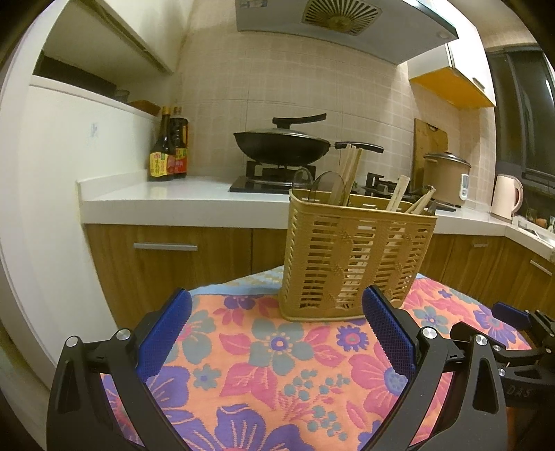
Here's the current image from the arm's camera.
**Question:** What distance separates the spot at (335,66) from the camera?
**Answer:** About 0.805 m

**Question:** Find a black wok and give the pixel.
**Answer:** (281,146)

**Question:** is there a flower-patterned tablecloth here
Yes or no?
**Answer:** Yes

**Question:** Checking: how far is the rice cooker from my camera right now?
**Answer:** About 0.728 m

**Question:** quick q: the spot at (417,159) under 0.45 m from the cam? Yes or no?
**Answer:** No

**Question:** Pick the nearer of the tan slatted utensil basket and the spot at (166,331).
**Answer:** The spot at (166,331)

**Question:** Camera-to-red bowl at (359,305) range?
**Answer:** Not visible

